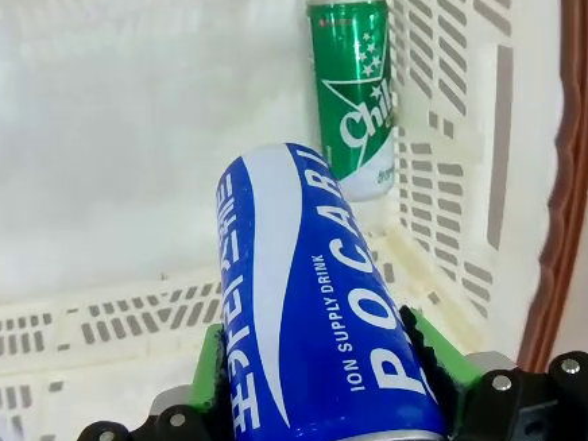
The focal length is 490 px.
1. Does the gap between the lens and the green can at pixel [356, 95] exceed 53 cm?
no
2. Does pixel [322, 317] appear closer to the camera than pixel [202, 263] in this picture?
yes
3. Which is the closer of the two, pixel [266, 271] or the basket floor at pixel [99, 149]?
pixel [266, 271]
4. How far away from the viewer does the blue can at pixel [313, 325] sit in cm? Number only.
11.2
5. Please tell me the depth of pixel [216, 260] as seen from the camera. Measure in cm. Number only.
37.6
